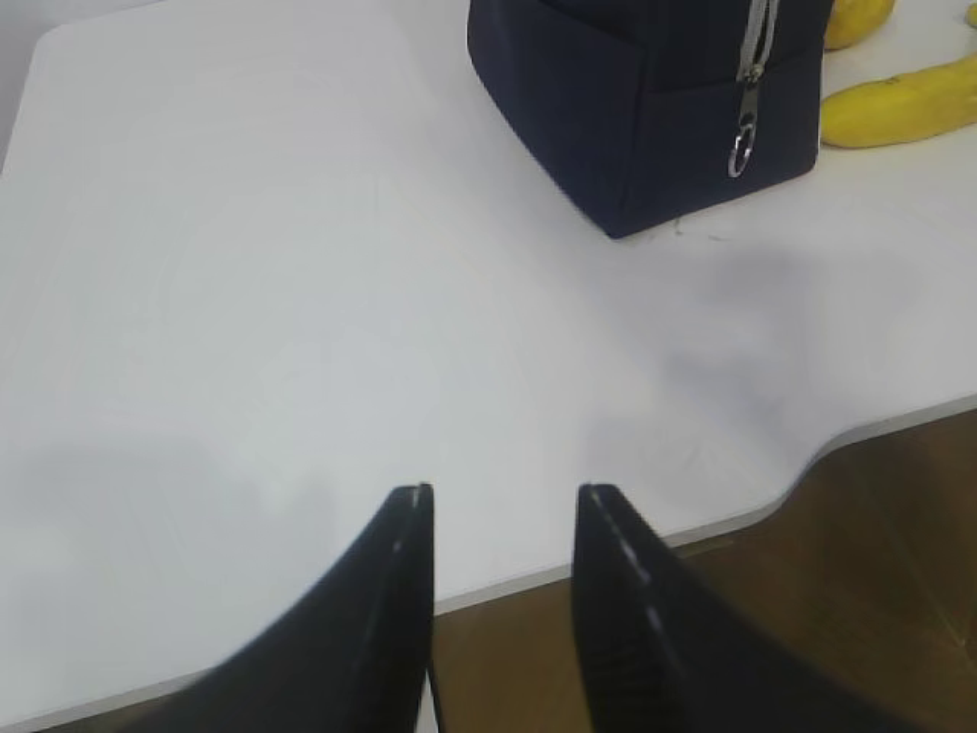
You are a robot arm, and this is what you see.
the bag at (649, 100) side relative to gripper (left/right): Right
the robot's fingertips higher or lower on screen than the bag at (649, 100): Lower
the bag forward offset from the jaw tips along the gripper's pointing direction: 10.7 in
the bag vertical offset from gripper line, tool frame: 2.2 in up
